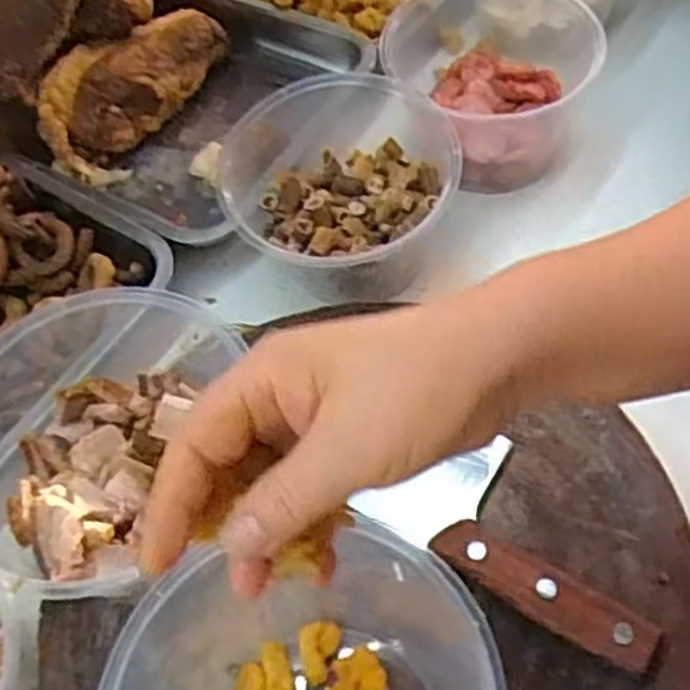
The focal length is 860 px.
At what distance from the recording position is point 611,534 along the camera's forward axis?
502 millimetres

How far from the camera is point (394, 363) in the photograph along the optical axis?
0.284m

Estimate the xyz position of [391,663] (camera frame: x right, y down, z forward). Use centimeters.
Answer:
(2.5, 16.8, 47.5)

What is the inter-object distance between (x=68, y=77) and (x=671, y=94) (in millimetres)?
542

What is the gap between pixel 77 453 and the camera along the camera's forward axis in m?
0.507

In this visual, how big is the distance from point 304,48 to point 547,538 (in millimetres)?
489

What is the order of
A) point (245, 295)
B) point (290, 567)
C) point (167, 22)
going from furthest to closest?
point (167, 22), point (245, 295), point (290, 567)

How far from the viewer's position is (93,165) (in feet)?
2.411

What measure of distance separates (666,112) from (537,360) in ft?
1.820

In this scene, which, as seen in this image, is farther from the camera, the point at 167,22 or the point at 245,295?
the point at 167,22

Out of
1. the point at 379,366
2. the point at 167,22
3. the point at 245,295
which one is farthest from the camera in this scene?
the point at 167,22

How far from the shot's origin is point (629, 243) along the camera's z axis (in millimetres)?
312

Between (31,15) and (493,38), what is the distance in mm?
407

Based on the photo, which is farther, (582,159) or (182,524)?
(582,159)

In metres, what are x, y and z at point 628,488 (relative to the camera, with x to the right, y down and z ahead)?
(0.167, 0.084, 0.510)

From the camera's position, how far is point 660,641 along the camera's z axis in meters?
0.449

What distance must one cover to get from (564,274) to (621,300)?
2.3 cm

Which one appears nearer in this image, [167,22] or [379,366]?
[379,366]

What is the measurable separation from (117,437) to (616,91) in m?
0.527

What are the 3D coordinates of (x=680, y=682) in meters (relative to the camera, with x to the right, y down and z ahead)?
(0.175, 0.174, 0.458)

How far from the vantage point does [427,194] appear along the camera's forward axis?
589mm

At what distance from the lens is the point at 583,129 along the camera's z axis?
0.707m

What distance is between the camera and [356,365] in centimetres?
28.6
